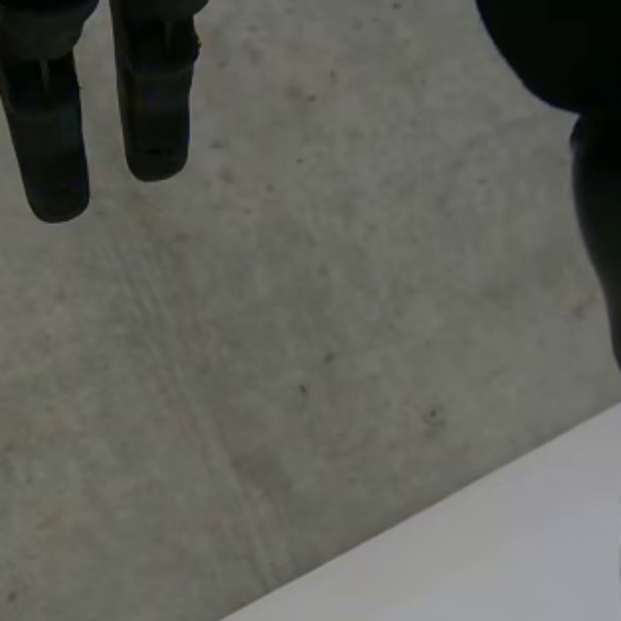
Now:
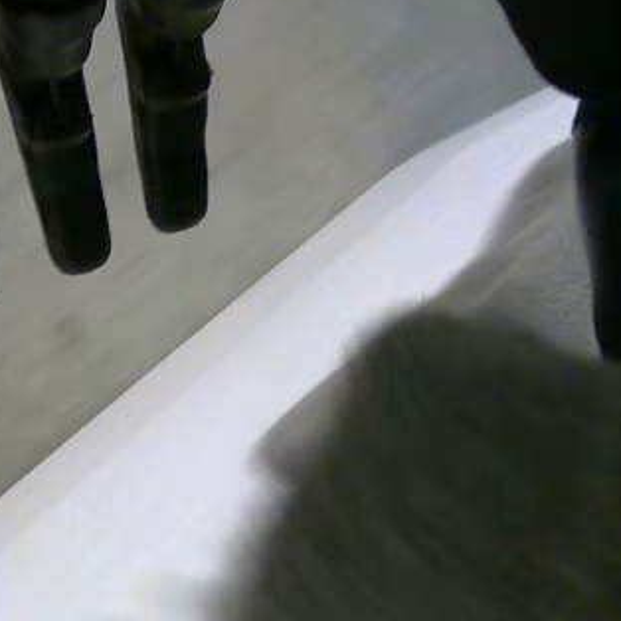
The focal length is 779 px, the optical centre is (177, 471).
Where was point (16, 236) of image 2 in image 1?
[413, 329]
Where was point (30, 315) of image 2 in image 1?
[409, 399]
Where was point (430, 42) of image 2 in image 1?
out of view
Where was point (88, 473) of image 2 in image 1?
[469, 552]
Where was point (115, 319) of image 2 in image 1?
[478, 416]
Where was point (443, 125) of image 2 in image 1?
out of view
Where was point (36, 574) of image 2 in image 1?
out of view
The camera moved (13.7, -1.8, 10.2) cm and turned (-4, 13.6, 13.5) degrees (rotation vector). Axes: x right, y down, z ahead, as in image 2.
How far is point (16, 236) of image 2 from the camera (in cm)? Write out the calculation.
In image 1: (413, 329)
Lens distortion: small
Corrected for the turn = (413, 329) rotated by (4, -13.6, -13.5) degrees = (181, 249)
Shift in x = 181 - 16 = 165 px
Pixels from centre = 181 - 177 = 4 px
Depth = (focal length * move right - pixels from centre * move ahead) / shift = (779 * 13.7 - 4 * 10.2) / 165 = (10672.3 - 40.8) / 165 = 10631.5 / 165 = 64.4 cm
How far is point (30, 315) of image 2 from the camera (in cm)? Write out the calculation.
In image 1: (409, 399)
Lens distortion: small
Corrected for the turn = (409, 399) rotated by (4, -13.6, -13.5) degrees = (192, 318)
Shift in x = 192 - 30 = 162 px
Pixels from centre = 192 - 177 = 15 px
Depth = (focal length * move right - pixels from centre * move ahead) / shift = (779 * 13.7 - 15 * 10.2) / 162 = (10672.3 - 153) / 162 = 10519.3 / 162 = 64.9 cm
